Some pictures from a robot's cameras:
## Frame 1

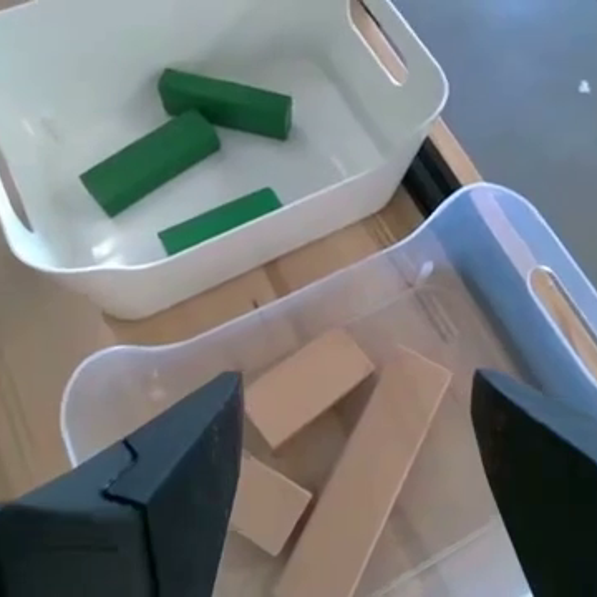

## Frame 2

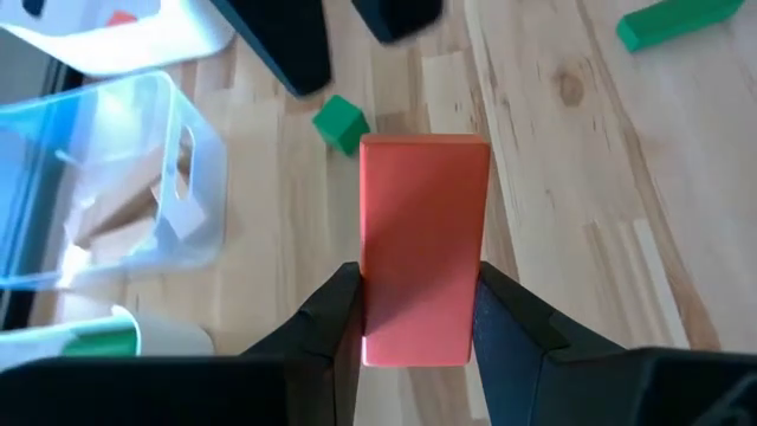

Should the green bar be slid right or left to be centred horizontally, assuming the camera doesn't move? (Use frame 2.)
Left

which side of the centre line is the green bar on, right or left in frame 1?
Left

